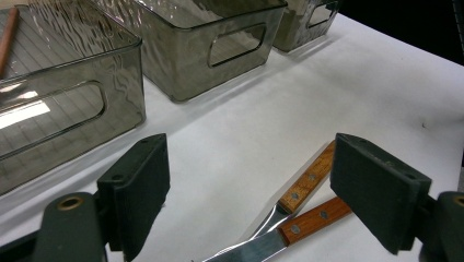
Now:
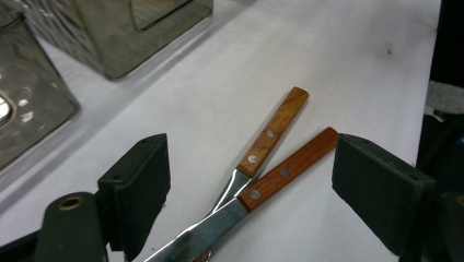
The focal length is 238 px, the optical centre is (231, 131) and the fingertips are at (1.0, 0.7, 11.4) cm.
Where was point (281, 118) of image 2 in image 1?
[322, 165]
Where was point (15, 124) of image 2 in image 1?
[95, 123]
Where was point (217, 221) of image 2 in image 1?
[256, 246]
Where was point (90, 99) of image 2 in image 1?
[154, 114]
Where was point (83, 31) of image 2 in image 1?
[167, 59]
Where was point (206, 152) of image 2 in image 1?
[250, 181]
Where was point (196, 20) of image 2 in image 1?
[252, 66]
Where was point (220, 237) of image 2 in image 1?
out of view
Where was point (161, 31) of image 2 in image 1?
[225, 69]
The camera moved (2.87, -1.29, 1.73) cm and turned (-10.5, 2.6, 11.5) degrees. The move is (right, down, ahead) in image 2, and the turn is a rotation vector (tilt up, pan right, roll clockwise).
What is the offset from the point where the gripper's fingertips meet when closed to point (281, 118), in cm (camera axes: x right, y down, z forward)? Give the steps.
Match in image 1: (322, 165)
Lens distortion: small
Corrected for the turn = (322, 165) rotated by (10.5, -2.6, -11.5) degrees = (310, 104)
Disparity in x = 310 - 281 = 29 px
Pixels from centre = 310 - 231 = 79 px
Depth = (focal length · move right - pixels from centre · move ahead) / disparity = (238 · 2.87 - 79 · 1.73) / 29 = (683.06 - 136.67) / 29 = 546.39 / 29 = 18.8 cm
Right of the camera = (x - centre x) · depth / focal length = (281 - 231) · 18.8 / 238 = 3.9 cm
Down from the camera = (y - centre y) · depth / focal length = (118 - 131) · 18.8 / 238 = -1.0 cm
Offset = (right, down, depth) - fingertips = (3.9, -1.0, 18.8) - (1.0, 0.7, 11.4) = (2.9, -1.7, 7.4) cm
If I closed now, would that point be between the fingertips? no
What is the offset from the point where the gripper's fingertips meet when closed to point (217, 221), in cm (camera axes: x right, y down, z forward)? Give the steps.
Match in image 1: (256, 246)
Lens distortion: small
Corrected for the turn = (256, 246) rotated by (10.5, -2.6, -11.5) degrees = (261, 190)
Disparity in x = 261 - 217 = 44 px
Pixels from centre = 261 - 231 = 30 px
Depth = (focal length · move right - pixels from centre · move ahead) / disparity = (238 · 2.87 - 30 · 1.73) / 44 = (683.06 - 51.9) / 44 = 631.16 / 44 = 14.3 cm
Right of the camera = (x - centre x) · depth / focal length = (217 - 231) · 14.3 / 238 = -0.8 cm
Down from the camera = (y - centre y) · depth / focal length = (221 - 131) · 14.3 / 238 = 5.4 cm
Offset = (right, down, depth) - fingertips = (-0.8, 5.4, 14.3) - (1.0, 0.7, 11.4) = (-1.8, 4.7, 2.9) cm
If I closed now, would that point be between the fingertips? no
